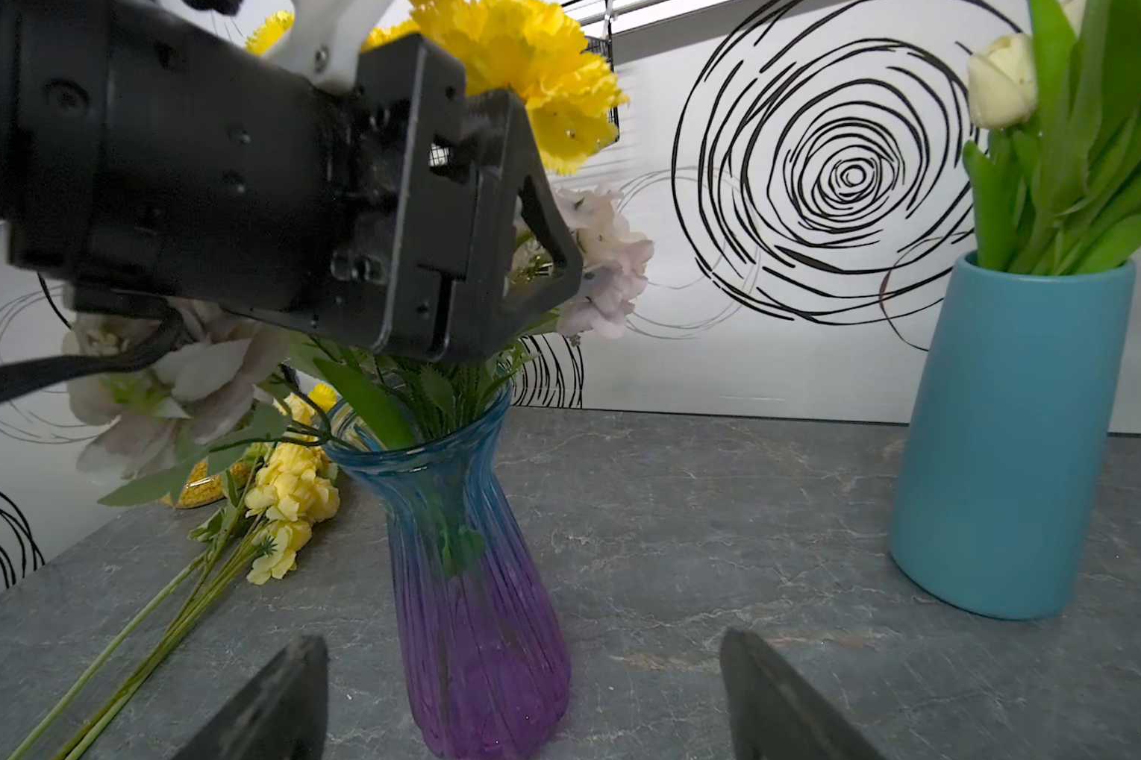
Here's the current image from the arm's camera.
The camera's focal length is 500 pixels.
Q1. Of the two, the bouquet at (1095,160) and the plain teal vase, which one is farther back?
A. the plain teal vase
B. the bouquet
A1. A.

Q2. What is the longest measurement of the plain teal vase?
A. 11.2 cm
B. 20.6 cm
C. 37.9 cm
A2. B.

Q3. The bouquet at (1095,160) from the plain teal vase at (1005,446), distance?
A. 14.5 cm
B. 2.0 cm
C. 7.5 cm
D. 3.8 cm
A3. A.

